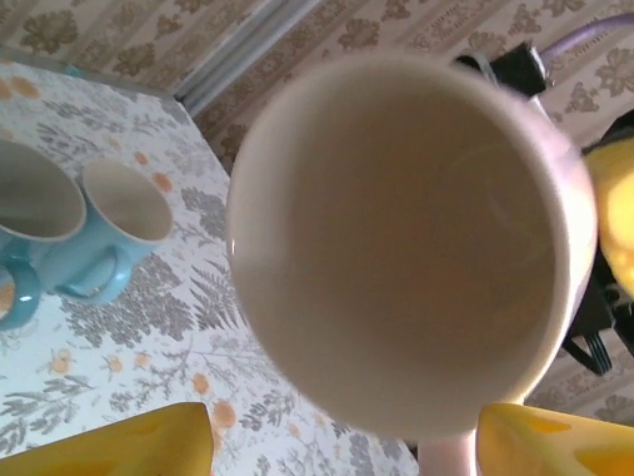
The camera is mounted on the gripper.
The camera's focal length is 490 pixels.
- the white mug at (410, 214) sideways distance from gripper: right 1.5 cm
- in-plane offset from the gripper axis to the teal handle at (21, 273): left 20.4 cm, down 7.1 cm
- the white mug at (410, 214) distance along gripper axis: 6.7 cm
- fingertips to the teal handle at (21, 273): 28.3 cm
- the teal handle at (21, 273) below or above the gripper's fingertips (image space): above
